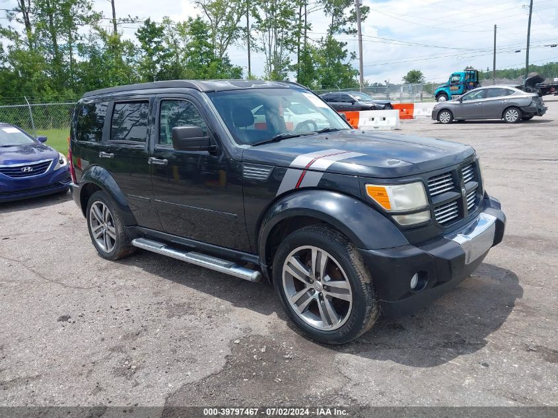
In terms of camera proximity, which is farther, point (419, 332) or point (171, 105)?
point (171, 105)

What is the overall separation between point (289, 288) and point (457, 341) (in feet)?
4.19

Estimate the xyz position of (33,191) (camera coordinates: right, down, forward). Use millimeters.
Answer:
(-4642, -324, 8906)

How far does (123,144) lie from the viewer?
4965 millimetres

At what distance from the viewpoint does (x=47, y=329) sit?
3982 millimetres

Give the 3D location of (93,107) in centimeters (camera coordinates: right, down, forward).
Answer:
(-219, -120, 557)

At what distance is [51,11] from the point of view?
3256 centimetres

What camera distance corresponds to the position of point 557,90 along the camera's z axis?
1404 inches

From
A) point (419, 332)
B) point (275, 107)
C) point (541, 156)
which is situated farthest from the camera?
point (541, 156)

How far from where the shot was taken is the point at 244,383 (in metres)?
3.07

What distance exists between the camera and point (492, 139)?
1386cm

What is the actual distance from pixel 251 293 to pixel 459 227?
199 centimetres

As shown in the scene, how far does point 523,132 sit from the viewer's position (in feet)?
48.7

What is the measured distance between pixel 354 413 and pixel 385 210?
4.17ft

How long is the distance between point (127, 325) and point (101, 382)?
31.7 inches

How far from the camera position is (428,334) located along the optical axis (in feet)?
11.6

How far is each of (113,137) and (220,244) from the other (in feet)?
6.33

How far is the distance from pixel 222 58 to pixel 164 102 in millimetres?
41656

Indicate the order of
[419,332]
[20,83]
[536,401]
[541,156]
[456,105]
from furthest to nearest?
[20,83]
[456,105]
[541,156]
[419,332]
[536,401]

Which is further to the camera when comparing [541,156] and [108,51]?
[108,51]

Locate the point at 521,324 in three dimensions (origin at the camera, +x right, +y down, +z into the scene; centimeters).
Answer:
(185, 88, 360)

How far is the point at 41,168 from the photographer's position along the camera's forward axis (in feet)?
29.7
